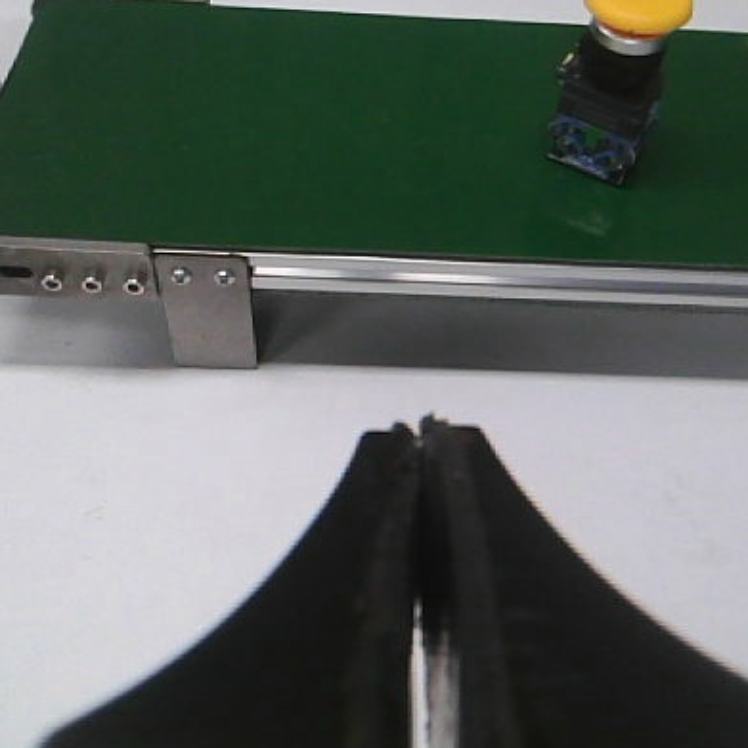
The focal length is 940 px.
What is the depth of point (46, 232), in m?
0.34
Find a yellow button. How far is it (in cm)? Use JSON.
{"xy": [636, 0], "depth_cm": 32.6}
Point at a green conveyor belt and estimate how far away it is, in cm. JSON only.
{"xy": [180, 125], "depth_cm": 38.1}
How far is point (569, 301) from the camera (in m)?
0.36
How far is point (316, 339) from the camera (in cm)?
40.2
